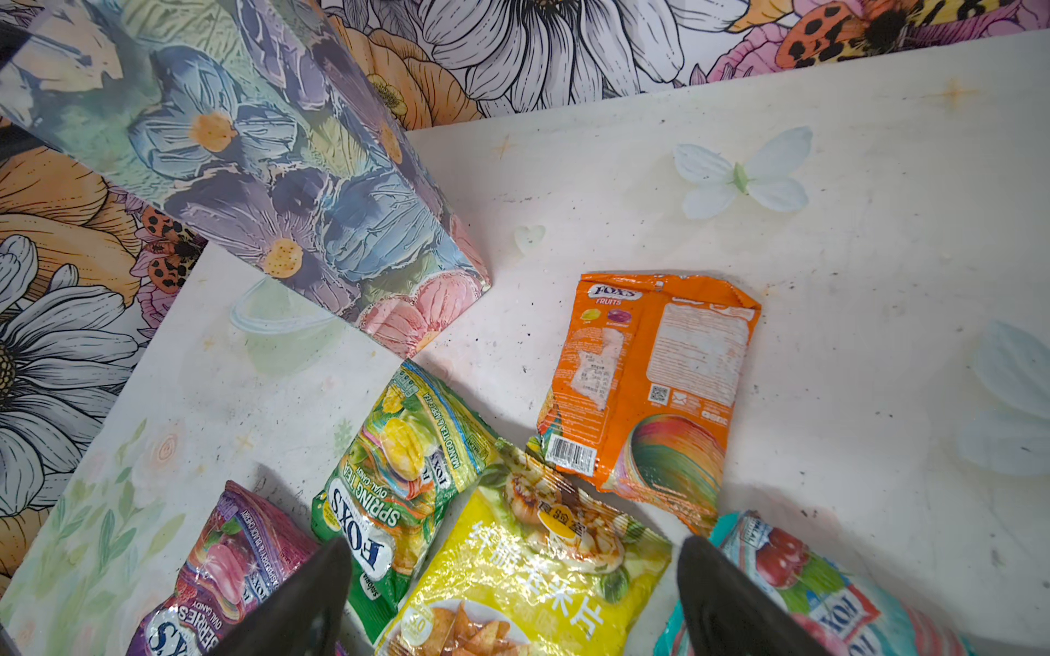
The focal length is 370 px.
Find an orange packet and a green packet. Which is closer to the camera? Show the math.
Orange packet: at (636, 413), depth ≈ 23.7 cm
Green packet: at (421, 449), depth ≈ 28.3 cm
Comparison: 23.7 < 28.3
Closer to the camera: orange packet
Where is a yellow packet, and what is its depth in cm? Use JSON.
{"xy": [544, 572], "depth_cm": 22.3}
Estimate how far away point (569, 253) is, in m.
0.342
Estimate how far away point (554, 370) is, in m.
0.304
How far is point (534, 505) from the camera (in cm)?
23.7
